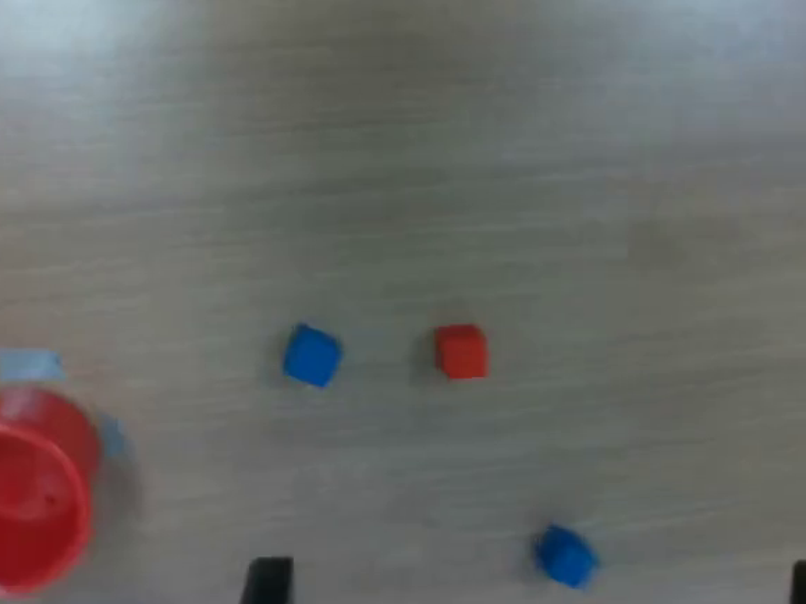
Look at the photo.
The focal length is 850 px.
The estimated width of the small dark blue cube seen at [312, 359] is three centimetres.
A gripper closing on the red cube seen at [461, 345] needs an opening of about three centimetres.
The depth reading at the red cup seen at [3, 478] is fifty centimetres.
